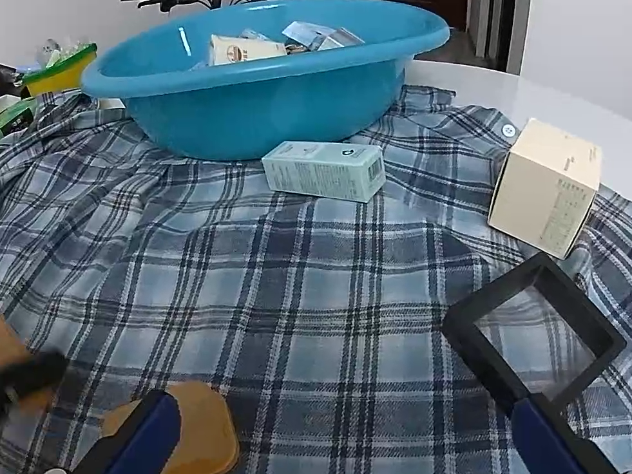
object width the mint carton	36 mm.
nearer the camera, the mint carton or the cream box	The cream box.
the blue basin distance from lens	246 mm.
